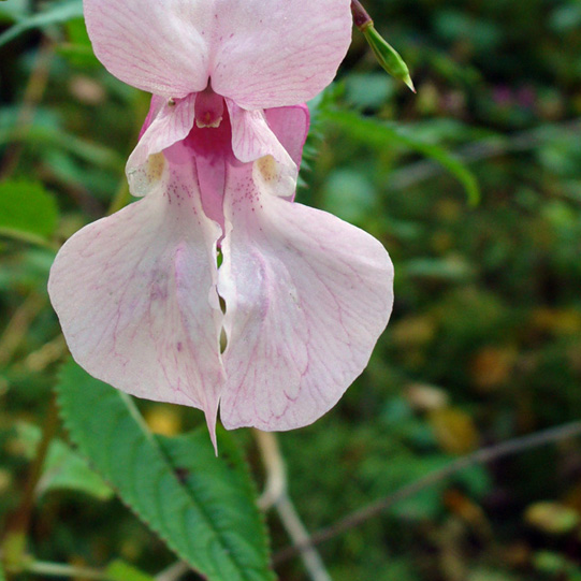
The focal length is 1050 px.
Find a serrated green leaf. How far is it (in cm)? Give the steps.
Pixel: (402, 141)
Edge pixels: (325, 109), (478, 183)
Apparent span = √((478 - 325)² + (183 - 109)²) = 170 px
Actual span ≈ 2.0 cm
Depth = focal length × actual span / apparent span = 1050 × 2.0 / 170 = 12.4 cm
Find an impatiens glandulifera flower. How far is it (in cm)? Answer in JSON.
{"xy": [221, 198], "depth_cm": 9.7}
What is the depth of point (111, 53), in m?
0.089
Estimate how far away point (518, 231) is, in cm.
29.3
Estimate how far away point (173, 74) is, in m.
0.091
